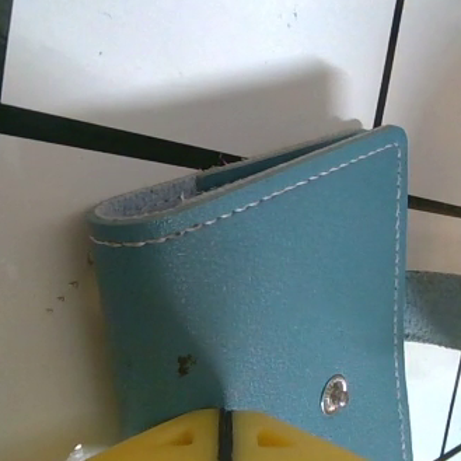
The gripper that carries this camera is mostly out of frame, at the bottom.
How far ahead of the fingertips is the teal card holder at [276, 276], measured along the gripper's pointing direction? 12 mm
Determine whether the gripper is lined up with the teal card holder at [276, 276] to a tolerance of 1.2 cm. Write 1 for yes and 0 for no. 0
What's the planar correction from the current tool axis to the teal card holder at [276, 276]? 8 mm right, 25 mm up
